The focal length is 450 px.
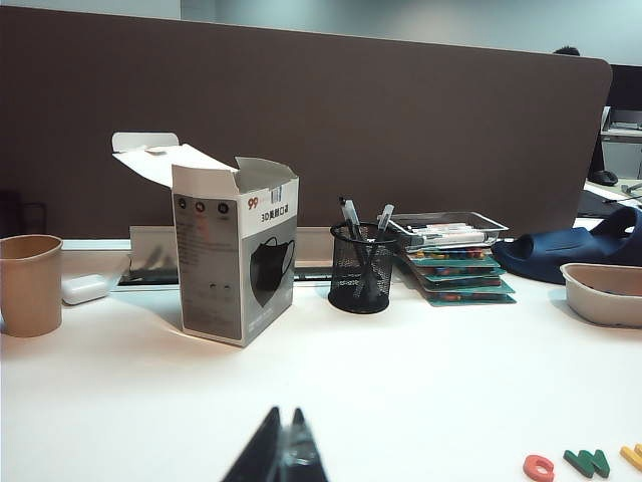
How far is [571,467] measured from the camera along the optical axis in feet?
1.184

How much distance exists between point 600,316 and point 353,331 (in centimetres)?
32.5

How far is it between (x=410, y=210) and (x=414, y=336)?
0.303 meters

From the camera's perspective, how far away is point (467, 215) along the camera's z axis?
0.752m

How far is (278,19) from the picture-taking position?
3.891 meters

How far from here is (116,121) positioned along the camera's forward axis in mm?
656

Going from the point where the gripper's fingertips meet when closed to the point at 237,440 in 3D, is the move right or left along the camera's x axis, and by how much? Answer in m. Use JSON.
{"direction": "left", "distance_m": 0.065}

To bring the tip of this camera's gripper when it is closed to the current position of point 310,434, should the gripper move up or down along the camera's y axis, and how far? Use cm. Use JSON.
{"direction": "down", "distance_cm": 12.1}

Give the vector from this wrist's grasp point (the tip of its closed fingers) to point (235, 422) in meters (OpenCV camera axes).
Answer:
(-0.071, 0.114, 0.292)

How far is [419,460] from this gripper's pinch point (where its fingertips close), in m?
0.305

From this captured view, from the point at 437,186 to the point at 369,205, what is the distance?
0.404 ft

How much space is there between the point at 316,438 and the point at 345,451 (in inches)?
1.05

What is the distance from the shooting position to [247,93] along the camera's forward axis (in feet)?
2.204

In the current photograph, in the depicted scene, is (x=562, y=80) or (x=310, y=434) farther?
(x=562, y=80)

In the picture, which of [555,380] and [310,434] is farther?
[555,380]

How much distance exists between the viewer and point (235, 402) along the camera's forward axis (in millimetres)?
411

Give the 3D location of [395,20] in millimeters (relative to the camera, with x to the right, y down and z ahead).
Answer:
(574, -1926, 3978)

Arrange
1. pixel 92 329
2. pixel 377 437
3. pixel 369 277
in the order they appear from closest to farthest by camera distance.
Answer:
pixel 377 437 → pixel 92 329 → pixel 369 277

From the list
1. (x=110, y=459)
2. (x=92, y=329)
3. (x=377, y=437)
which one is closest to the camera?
(x=110, y=459)

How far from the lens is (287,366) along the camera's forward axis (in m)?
0.467

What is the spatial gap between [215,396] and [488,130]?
601 millimetres

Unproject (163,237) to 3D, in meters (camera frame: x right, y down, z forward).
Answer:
(-0.256, -0.007, 0.702)

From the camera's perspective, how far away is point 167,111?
663mm

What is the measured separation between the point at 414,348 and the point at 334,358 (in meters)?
0.096

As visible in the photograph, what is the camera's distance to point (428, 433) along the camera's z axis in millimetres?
387

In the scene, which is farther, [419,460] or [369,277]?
[369,277]

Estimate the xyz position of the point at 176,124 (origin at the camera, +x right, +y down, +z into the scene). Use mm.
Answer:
(-225, -174, 670)
